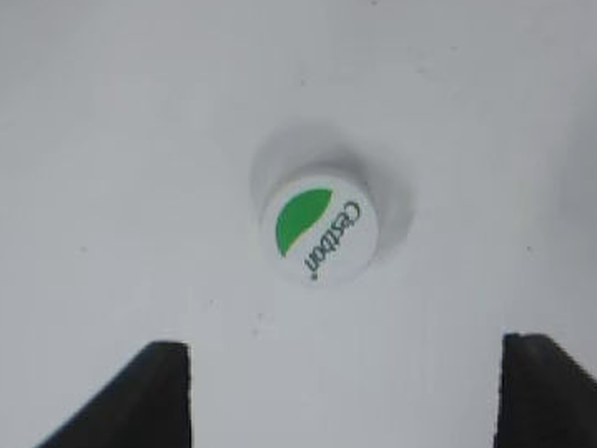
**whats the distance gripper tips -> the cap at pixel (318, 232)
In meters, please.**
0.084 meters

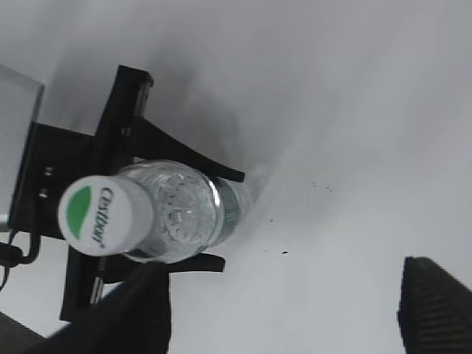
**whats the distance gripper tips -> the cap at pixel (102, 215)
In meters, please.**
0.086 meters

